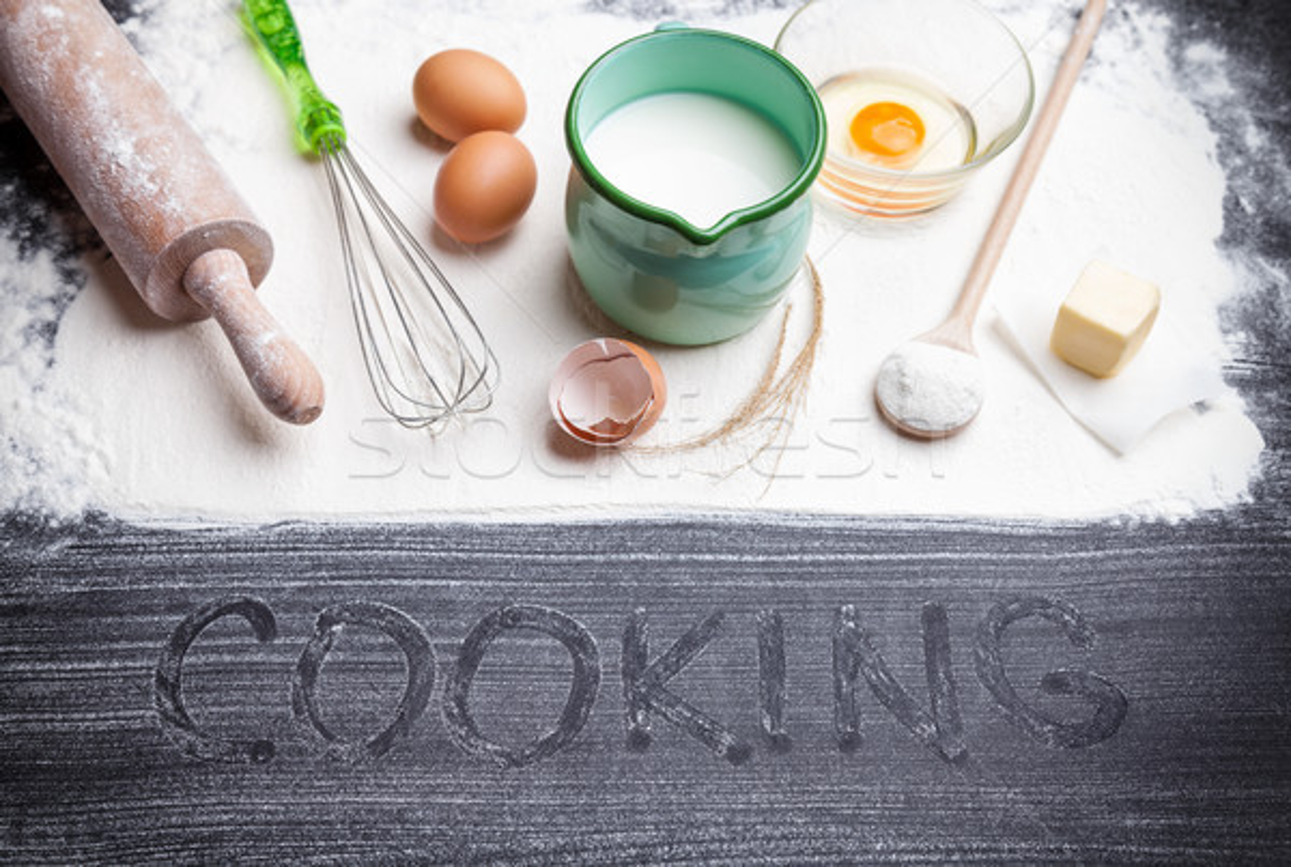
Prompt: gripper aperture needed for the butter cube near column 1104, row 319?
Response: 4.0 cm.

Prompt: How long is the white milk near column 693, row 155 physically?
Response: 9.6 cm.

Prompt: How far is the white milk near column 693, row 155 from me, looking through this camera?
Response: 75.4 cm.

Prompt: The green ceramic pitcher near column 663, row 242: how wide?
Response: 13.5 cm.

Prompt: So how far is the green ceramic pitcher near column 663, row 242 from the butter cube near column 1104, row 319?
Response: 20.4 cm.

Prompt: I'd like the real length of the word cooking written in flour near column 646, row 683, please.
Response: 40.9 cm.

Prompt: Report the point-to-point distance between the word cooking written in flour near column 646, row 683 and the white milk near column 693, row 155.
Response: 23.2 cm.

Prompt: Tell me the actual length of the whisk wire loop near column 405, row 308.
Response: 14.1 cm.

